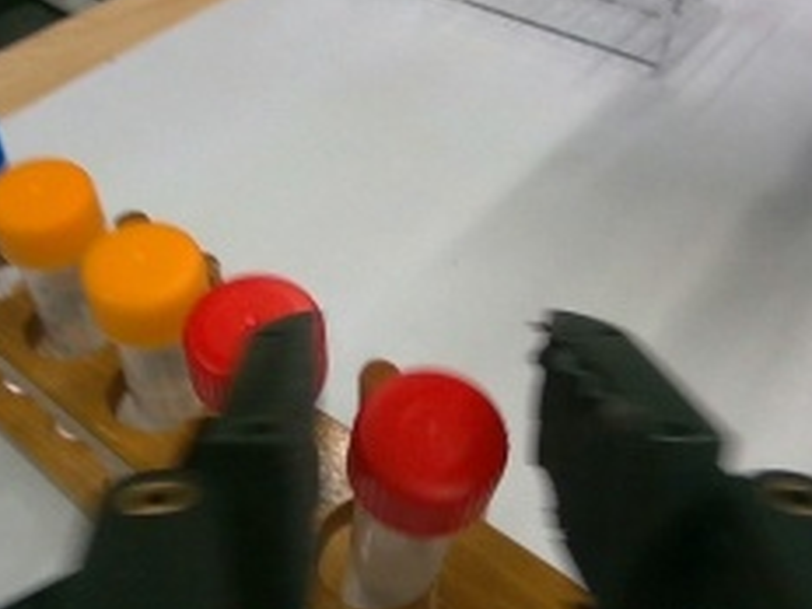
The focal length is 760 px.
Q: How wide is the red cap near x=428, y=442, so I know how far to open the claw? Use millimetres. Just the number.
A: 17
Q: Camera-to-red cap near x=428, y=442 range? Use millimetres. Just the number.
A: 86
